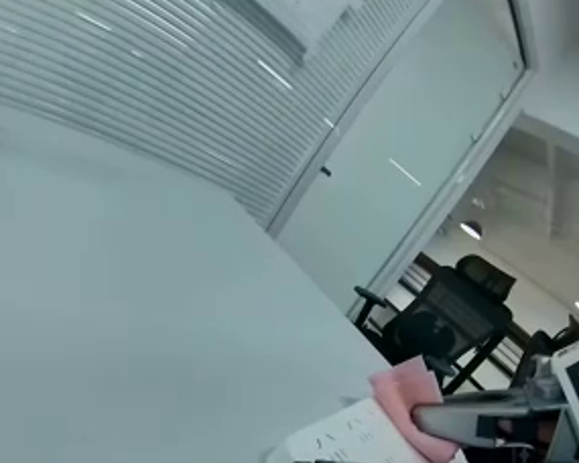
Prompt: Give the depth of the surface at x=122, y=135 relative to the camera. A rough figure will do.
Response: 0.8 m

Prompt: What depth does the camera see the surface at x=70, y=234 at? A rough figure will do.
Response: 0.3 m

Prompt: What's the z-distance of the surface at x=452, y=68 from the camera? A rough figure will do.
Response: 1.4 m

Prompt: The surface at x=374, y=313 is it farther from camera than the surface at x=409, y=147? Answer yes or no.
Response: yes

